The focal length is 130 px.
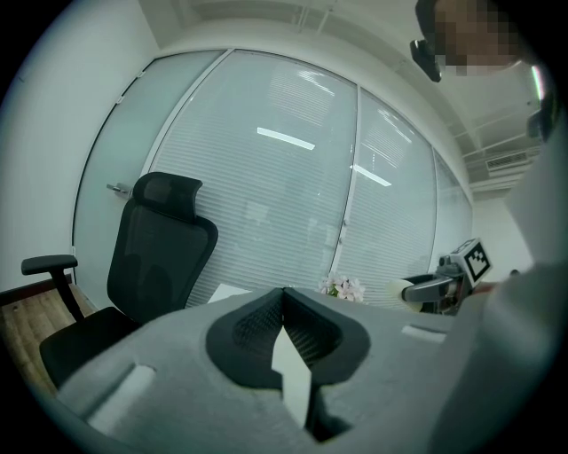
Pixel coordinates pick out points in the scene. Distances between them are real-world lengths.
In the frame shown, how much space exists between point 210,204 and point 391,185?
109.2cm

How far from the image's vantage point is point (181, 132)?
52.9 cm

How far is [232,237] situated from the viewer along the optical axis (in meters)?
0.588

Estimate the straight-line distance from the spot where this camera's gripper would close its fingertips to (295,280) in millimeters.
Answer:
569

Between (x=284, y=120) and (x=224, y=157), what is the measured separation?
38.6cm

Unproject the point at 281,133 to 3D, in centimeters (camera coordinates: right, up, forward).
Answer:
(-1.6, 48.5, 62.1)

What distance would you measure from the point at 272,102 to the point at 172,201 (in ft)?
2.432

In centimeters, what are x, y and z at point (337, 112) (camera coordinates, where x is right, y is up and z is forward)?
(34.3, 73.8, 68.1)

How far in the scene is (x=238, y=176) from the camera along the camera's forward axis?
1.936ft

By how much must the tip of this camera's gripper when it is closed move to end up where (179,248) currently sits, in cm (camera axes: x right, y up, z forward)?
(-39.1, -3.1, 30.2)

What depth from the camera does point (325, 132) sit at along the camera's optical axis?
2.173 feet

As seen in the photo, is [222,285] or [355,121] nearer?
[222,285]

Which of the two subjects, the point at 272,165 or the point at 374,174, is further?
the point at 374,174

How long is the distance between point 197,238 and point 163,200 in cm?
20.3

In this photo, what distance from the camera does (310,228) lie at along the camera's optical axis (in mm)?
646

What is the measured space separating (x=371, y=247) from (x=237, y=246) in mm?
740

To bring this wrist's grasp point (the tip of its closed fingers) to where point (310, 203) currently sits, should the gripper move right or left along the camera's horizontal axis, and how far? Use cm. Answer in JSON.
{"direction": "right", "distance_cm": 11.7}

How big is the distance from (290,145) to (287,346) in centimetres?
80.7

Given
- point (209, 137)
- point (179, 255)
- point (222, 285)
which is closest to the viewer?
point (179, 255)

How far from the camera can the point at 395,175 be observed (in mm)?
754

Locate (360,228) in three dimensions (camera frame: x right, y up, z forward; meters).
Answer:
(0.426, -0.015, 0.693)

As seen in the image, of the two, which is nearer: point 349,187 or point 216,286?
point 216,286

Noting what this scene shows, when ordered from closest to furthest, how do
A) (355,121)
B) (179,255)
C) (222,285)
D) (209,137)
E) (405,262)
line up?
(179,255), (222,285), (209,137), (355,121), (405,262)

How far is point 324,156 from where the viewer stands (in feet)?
2.163

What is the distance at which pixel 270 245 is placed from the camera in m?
0.616

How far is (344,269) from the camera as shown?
0.675 metres

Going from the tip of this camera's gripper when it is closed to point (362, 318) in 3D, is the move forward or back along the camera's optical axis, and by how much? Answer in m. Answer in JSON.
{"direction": "back", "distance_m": 0.059}
